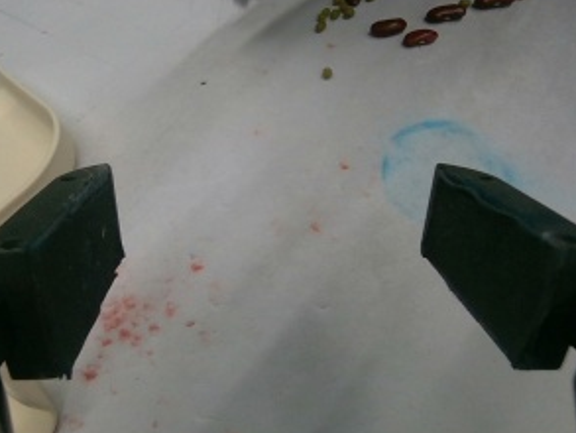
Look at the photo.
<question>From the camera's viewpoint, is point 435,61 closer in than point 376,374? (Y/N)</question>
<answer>N</answer>
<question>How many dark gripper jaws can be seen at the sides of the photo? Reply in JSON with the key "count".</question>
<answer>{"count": 2}</answer>
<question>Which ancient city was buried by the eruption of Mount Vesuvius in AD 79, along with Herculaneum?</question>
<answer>Pompeii</answer>
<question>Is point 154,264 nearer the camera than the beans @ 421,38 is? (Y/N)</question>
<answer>Y</answer>
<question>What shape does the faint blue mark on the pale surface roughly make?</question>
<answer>a ring or oval</answer>
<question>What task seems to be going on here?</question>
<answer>probably picking up or sorting beans</answer>
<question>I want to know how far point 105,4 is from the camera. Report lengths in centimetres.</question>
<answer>25.0 centimeters</answer>
